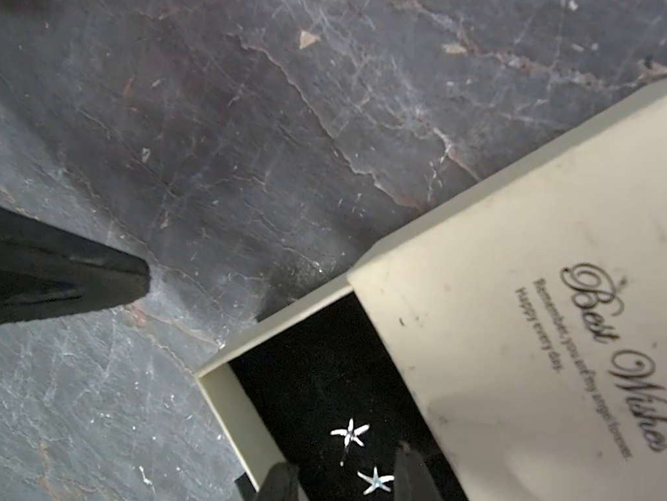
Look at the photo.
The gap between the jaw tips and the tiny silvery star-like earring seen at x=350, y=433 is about 3.1 cm.
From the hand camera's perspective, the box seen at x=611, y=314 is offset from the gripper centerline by 3.8 cm up.
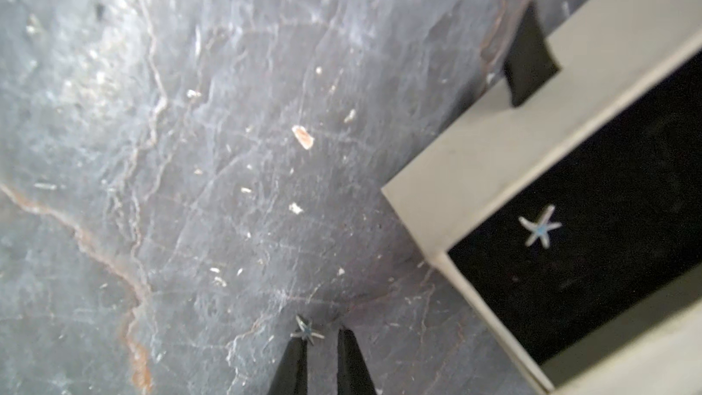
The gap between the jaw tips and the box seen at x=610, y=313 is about 8.6 cm.
